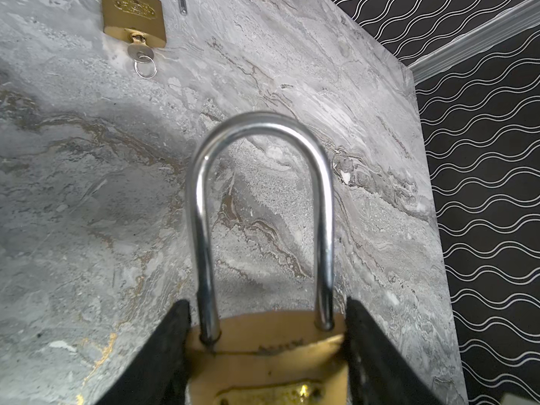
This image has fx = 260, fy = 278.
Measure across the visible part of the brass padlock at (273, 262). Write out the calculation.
Physical size ≈ 4.3 cm
Edges: (195, 263), (332, 262)
Size in the image = √((332 − 195)² + (263 − 262)²) = 137 px
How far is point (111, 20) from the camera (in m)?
0.201
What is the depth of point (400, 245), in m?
0.419
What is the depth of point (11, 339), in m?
0.144
